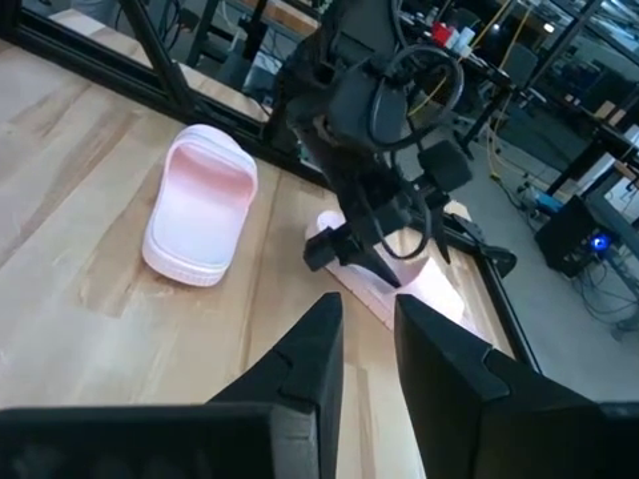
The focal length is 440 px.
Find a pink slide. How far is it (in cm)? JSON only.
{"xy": [208, 190], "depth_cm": 45.9}
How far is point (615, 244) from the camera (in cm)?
327.5
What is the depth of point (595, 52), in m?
4.213
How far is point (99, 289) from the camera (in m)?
0.332
